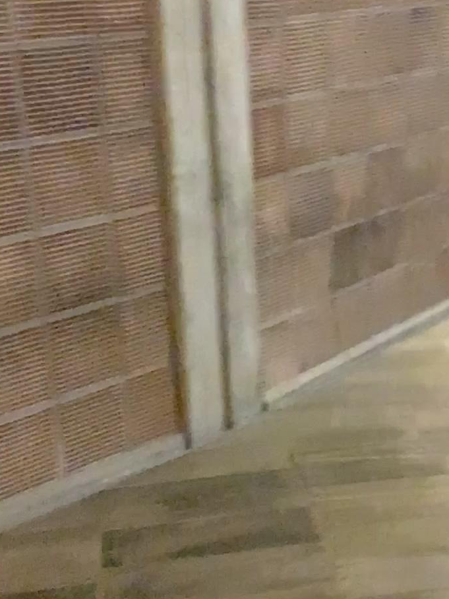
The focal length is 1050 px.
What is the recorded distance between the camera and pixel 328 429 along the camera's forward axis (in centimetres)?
351

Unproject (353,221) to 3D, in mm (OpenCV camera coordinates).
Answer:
(479, -290, 3898)

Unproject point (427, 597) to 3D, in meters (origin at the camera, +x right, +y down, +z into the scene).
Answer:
(0.50, 0.72, 2.55)

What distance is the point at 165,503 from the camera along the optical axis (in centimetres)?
308

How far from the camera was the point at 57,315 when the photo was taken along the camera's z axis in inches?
119

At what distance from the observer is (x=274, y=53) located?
11.2 feet

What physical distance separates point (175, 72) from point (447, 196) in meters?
1.73

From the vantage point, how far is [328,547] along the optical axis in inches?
110

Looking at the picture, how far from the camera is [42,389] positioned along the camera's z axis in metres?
3.03

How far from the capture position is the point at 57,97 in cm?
286

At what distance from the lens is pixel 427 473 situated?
10.4 feet

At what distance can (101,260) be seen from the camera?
10.1 feet

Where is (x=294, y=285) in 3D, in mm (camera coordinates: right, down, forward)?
(245, -48, 3683)
